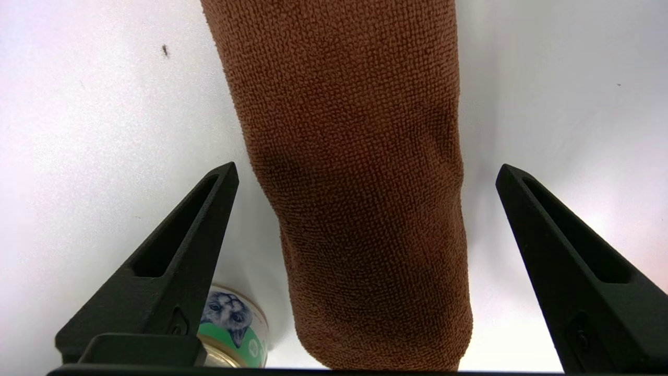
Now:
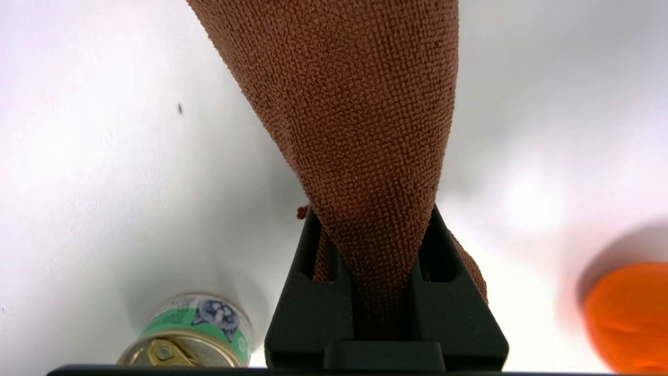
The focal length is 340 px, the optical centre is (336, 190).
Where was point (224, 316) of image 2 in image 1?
[232, 313]
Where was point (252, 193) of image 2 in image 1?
hidden
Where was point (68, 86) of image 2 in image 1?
[22, 22]
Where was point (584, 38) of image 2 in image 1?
out of view
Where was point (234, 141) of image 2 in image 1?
hidden
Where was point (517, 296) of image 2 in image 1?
hidden
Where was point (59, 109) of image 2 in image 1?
[16, 53]
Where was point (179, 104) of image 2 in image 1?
[164, 43]
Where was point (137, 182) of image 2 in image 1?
[122, 148]
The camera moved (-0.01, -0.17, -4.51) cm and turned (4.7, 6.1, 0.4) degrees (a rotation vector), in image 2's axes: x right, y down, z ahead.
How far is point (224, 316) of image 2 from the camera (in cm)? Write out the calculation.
Match in image 1: (232, 313)
Lens distortion: small
Corrected for the turn = (232, 313) rotated by (-4.7, -6.1, -0.4) degrees = (187, 352)
Parallax in x = 187 - 224 = -37 px
Pixels from centre = 187 - 336 = -149 px
Depth = (focal length * move right - pixels from centre * move ahead) / parallax = (340 * (-0.01) - (-149) * (-4.51)) / (-37) = (-3.4 - 671.99) / (-37) = -675.39 / (-37) = 18.3 cm
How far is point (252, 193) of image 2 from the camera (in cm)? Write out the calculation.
Match in image 1: hidden, so can't triangulate
Depth ~ 18.4 cm
